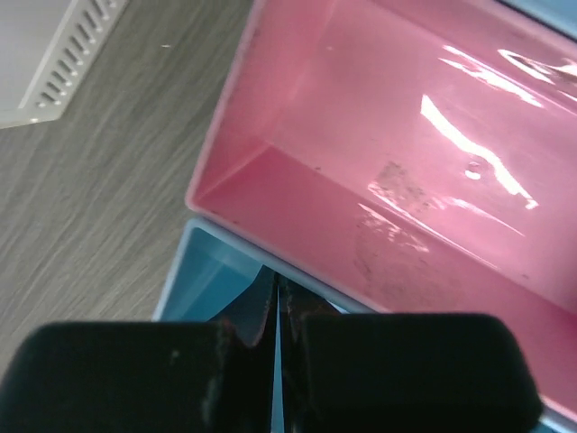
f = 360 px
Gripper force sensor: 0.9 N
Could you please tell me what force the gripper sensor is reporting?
The gripper force sensor is reporting 0.9 N.
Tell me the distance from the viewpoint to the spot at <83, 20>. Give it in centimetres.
14
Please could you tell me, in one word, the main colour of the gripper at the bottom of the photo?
Black
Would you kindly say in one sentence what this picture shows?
The picture shows a close view from above of a pink plastic container and a blue one on a grey surface, with a dark gripper in the foreground.
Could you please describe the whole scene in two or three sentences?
A shiny pink plastic container sits at the upper right, overlapping a blue container beneath it, on a grey, wood-grained surface. Part of a white item with small slots shows in the upper left corner. The dark gripper is visible along the bottom of the view.
